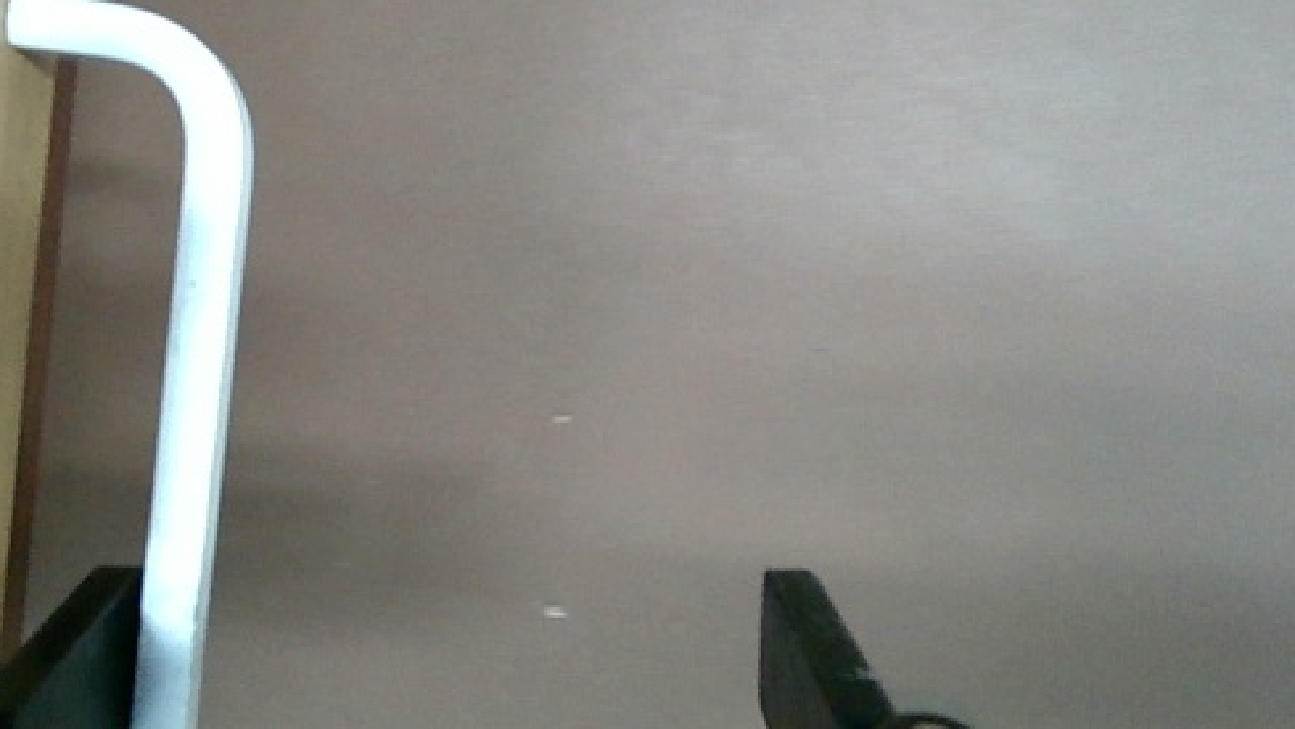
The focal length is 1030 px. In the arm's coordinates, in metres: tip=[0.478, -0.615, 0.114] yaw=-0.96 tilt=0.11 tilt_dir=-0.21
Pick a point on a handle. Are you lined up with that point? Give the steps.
Handle: pixel (202, 386)
Where the gripper would land: (453, 453)
Offset right in the image ≈ -0.033 m
Offset up in the image ≈ 0.044 m
Image right, in the arm's axes = (cos(yaw), sin(yaw)) = (cos(-0.96), sin(-0.96)) = (0.574, -0.819)
Image up, in the arm's axes = (-sin(yaw), cos(yaw)) = (0.819, 0.574)
Move = offset right × image right + offset up × image up = -0.033 × (0.574, -0.819) + 0.044 × (0.819, 0.574) = (0.017, 0.052) m
Goal = tip + move = (0.478, -0.615) + (0.017, 0.052) = (0.495, -0.563) m
Distance to move = √(0.017² + 0.052²) = 0.055 m
Lined up (within 0.02 m)? 0.055 ≥ 0.02, so no
